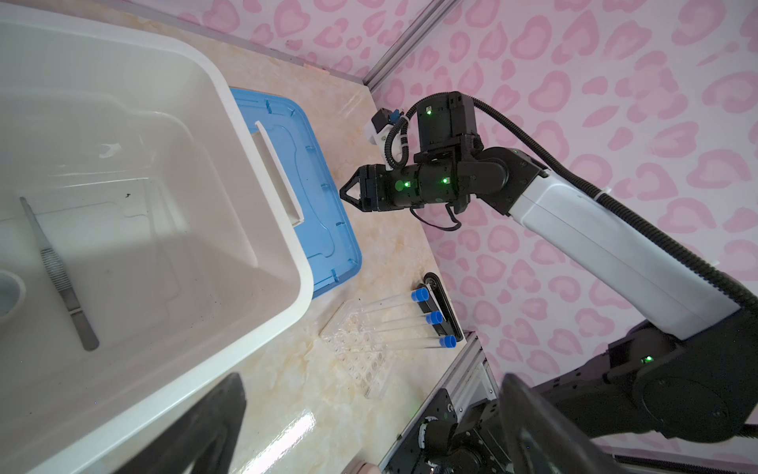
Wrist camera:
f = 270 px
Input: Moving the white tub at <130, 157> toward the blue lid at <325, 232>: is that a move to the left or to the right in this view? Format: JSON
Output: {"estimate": "right"}
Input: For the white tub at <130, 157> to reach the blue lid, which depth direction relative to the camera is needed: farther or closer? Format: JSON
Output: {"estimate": "farther"}
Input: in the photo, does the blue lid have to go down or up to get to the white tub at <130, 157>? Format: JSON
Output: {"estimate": "up"}
